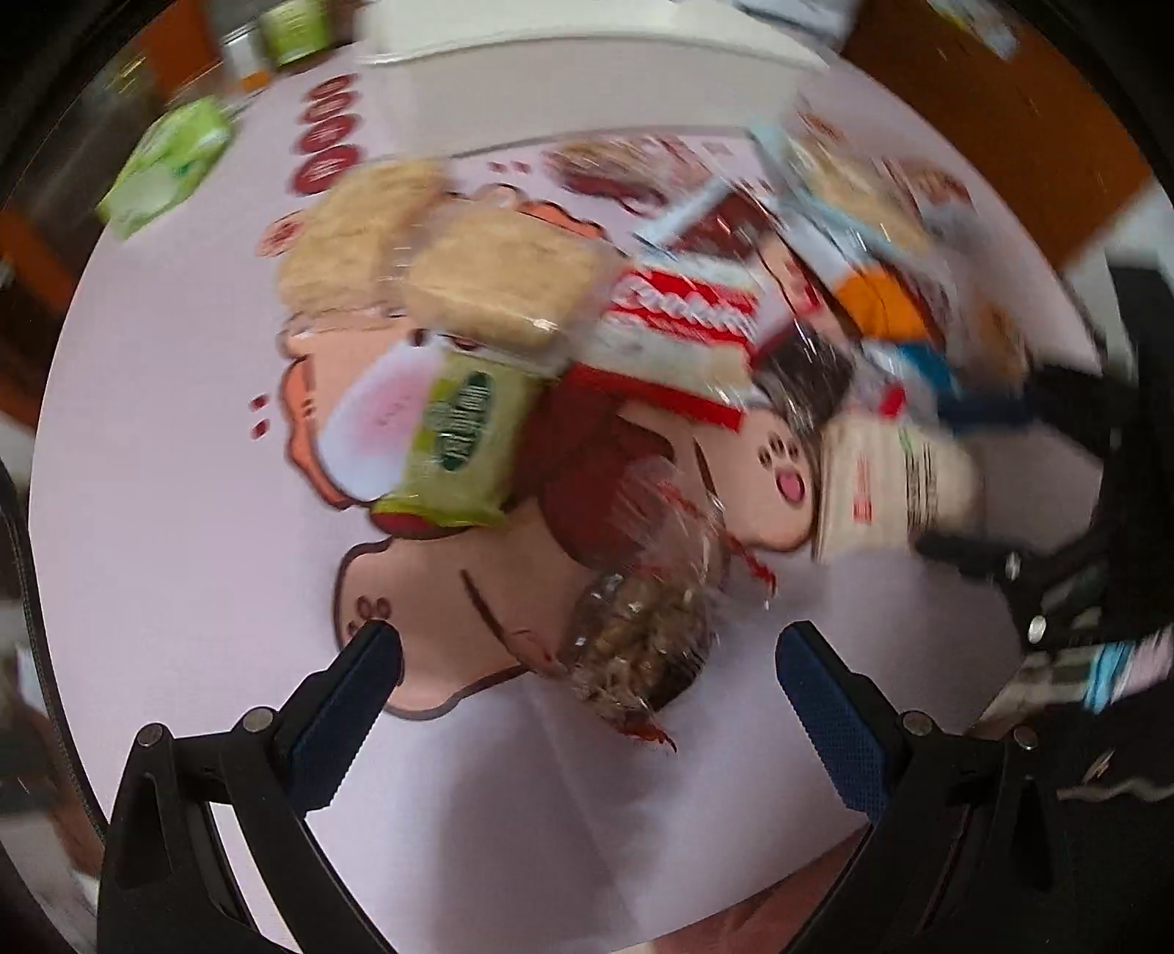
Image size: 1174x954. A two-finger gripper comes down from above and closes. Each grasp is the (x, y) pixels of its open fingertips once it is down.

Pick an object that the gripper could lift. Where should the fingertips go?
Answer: [[542, 596], [719, 663]]

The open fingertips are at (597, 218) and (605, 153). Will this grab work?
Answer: Yes

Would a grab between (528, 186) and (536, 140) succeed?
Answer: No

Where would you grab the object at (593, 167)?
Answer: [[529, 175], [667, 199]]

